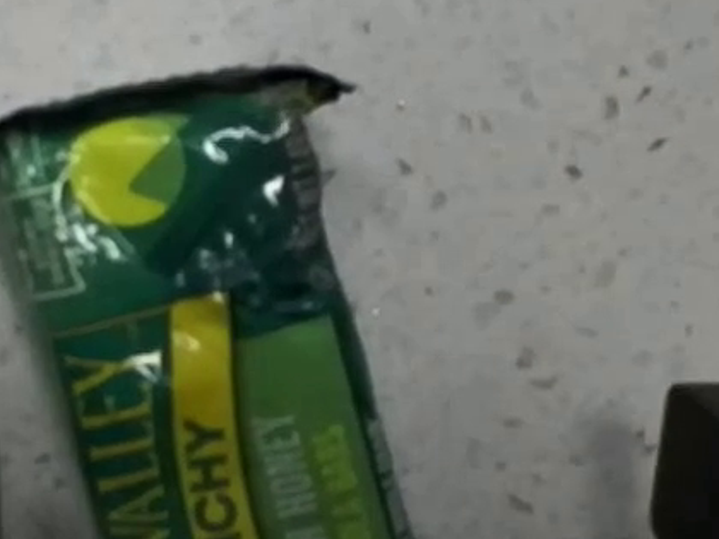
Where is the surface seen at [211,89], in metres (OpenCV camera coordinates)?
(-0.018, -0.022, 0.152)

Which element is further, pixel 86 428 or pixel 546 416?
pixel 546 416

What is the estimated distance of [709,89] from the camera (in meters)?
0.19

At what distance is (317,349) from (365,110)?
39mm

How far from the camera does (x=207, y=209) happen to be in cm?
15.1

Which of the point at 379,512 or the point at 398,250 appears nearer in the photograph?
the point at 379,512

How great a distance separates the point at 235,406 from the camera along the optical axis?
15.4 centimetres

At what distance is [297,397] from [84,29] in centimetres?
5.9

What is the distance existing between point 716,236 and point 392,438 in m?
0.05

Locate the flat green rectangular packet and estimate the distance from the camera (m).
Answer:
[213, 413], 0.154 m

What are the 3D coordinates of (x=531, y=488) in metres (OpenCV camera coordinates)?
(0.024, 0.032, 0.189)

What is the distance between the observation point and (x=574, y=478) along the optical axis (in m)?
0.19

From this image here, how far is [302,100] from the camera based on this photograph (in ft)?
0.51

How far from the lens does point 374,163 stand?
17.9cm

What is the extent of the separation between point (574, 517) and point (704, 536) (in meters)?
0.03

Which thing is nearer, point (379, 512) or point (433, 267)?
point (379, 512)

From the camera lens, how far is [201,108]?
151mm

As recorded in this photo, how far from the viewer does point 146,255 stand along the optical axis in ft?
0.49
